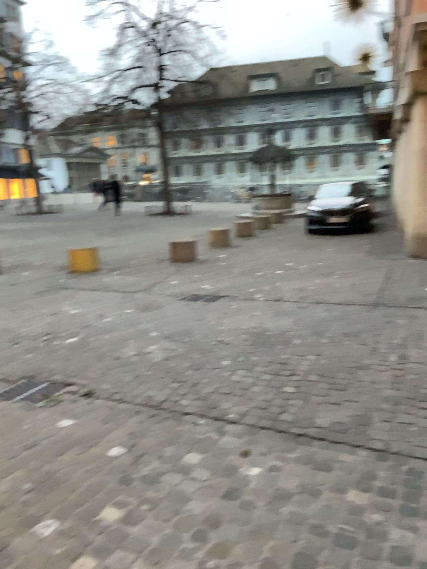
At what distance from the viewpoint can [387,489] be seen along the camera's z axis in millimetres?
2154

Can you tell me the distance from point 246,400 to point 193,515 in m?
1.17

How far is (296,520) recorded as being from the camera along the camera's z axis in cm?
197

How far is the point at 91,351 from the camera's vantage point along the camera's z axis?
13.9 ft

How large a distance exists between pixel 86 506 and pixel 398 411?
1819 mm

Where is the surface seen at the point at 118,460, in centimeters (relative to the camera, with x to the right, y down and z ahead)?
(-50, 96, 251)

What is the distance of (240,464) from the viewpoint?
2.40m

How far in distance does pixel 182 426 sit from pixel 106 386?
89cm

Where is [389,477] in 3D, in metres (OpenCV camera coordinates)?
(0.83, 0.94, 2.23)

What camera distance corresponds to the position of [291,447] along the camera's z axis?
8.34ft

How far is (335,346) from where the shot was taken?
12.9ft

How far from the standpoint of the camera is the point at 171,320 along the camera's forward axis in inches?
196

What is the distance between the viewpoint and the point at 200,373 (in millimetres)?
3605

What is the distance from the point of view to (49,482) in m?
2.34

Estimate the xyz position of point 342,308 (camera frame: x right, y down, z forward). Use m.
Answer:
(1.35, 0.32, 4.95)

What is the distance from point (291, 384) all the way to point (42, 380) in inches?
75.2

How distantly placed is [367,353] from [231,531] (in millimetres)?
2195
